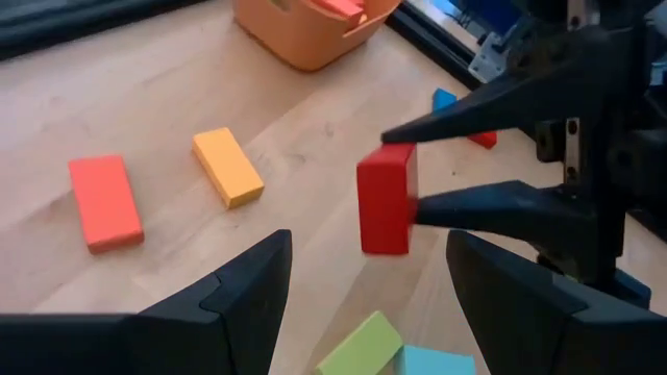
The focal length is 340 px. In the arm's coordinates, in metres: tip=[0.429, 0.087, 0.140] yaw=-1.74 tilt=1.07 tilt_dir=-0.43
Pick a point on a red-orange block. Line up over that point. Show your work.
Red-orange block: at (104, 201)
Where the gripper would land: (367, 249)
Offset right in the picture ~ -0.109 m
Offset up in the picture ~ 0.069 m
Picture right, in the arm's axes = (cos(yaw), sin(yaw)) = (cos(-1.74), sin(-1.74)) = (-0.168, -0.986)
Picture up, in the arm's axes = (-sin(yaw), cos(yaw)) = (0.986, -0.168)
Move = offset right * picture right + offset up * picture up = -0.109 * (-0.168, -0.986) + 0.069 * (0.986, -0.168) = (0.086, 0.096) m
Target = tip + move = (0.429, 0.087) + (0.086, 0.096) = (0.515, 0.183) m
Distance to move = sqrt(0.086**2 + 0.096**2) = 0.129 m
Lined up already (within 0.02 m)? 0.129 >= 0.02, so no
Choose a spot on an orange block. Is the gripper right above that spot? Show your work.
Orange block: at (226, 166)
Where the gripper would land: (367, 249)
Offset right in the picture ~ -0.046 m
Offset up in the picture ~ 0.118 m
Picture right, in the arm's axes = (cos(yaw), sin(yaw)) = (cos(-1.74), sin(-1.74)) = (-0.168, -0.986)
Picture up, in the arm's axes = (-sin(yaw), cos(yaw)) = (0.986, -0.168)
Move = offset right * picture right + offset up * picture up = -0.046 * (-0.168, -0.986) + 0.118 * (0.986, -0.168) = (0.124, 0.026) m
Target = tip + move = (0.429, 0.087) + (0.124, 0.026) = (0.553, 0.113) m
Distance to move = sqrt(0.124**2 + 0.026**2) = 0.127 m
Lined up (within 0.02 m)? 0.127 >= 0.02, so no
